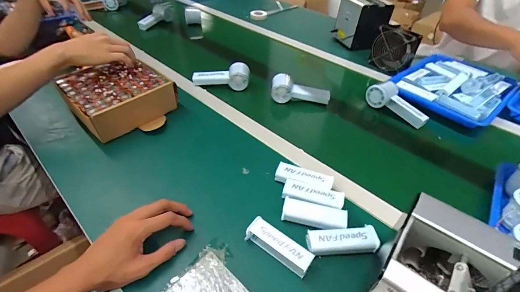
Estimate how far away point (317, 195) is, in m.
0.461
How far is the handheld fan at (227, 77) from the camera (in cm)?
75.7
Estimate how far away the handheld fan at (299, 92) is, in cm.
70.8
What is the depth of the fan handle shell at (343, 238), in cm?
40.8
